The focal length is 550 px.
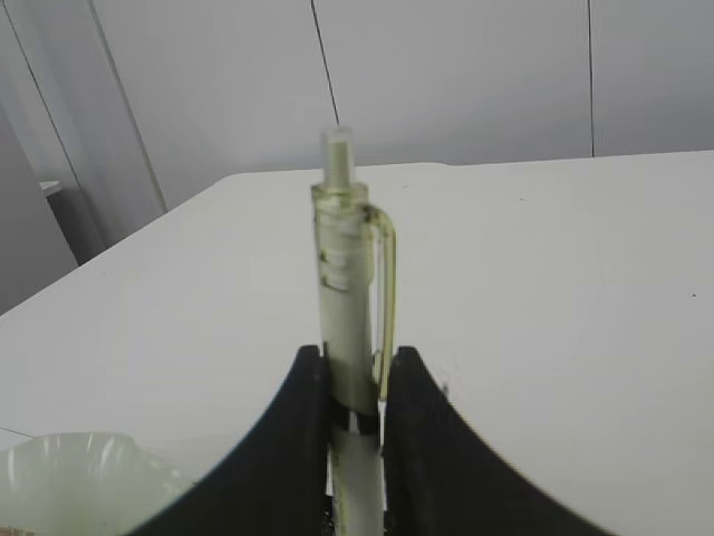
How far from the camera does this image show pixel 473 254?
22.22 inches

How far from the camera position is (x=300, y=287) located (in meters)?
0.578

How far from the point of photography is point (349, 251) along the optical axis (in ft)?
0.345

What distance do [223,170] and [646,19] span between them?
768 millimetres

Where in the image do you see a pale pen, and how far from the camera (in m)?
(348, 303), 0.108 m

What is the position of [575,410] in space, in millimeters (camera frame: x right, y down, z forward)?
(136, 103, 346)

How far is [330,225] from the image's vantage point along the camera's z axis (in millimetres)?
105

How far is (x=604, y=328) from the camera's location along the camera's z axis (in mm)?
412

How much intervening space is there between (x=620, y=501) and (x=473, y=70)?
0.664 meters

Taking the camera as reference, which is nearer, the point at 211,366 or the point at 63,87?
the point at 211,366

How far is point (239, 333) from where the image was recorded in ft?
1.709

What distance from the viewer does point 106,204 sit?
4.683 ft

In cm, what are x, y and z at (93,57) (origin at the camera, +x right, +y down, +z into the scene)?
(-55.2, -39.3, 114.7)

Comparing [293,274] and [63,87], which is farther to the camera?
[63,87]

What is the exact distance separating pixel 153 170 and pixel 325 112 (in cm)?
46.7

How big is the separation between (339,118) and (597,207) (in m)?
0.490

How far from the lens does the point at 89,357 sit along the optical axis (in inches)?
21.39

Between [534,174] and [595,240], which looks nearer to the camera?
[595,240]
